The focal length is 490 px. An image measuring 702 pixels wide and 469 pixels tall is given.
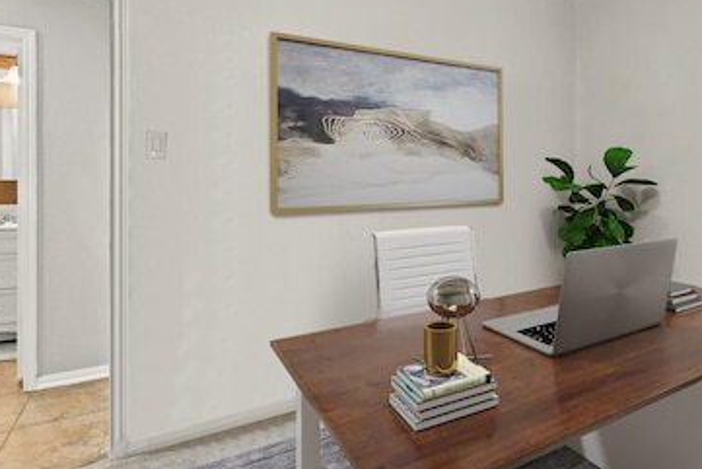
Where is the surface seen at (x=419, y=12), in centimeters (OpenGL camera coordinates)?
(42, 134, -277)

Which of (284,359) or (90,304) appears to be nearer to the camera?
(284,359)

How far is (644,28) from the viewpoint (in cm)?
275

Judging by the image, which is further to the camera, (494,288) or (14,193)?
(14,193)

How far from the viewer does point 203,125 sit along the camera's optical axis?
2.40 meters

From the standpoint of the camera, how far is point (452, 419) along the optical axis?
0.98 meters

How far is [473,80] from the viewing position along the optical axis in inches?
117

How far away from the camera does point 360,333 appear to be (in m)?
1.54

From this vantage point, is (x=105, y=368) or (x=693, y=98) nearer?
(x=693, y=98)

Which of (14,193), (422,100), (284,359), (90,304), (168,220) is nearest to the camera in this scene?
(284,359)

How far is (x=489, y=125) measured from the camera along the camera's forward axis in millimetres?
3042

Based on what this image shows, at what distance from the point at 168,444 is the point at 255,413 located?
0.38 meters

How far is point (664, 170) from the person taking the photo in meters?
2.74

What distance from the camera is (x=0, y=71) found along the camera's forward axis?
165 inches

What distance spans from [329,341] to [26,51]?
283 cm

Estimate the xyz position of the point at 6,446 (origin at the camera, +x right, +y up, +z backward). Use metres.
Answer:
(-1.49, -0.92, -2.66)

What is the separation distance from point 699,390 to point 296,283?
1.84m

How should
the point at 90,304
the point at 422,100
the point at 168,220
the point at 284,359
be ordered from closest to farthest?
the point at 284,359
the point at 168,220
the point at 422,100
the point at 90,304

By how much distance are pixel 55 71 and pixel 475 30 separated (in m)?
2.58

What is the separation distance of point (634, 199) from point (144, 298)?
9.39ft

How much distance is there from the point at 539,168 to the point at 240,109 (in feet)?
6.72

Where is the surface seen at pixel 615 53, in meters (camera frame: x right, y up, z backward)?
(1.83, 1.25, -2.98)

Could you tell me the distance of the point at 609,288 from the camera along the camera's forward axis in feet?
3.97
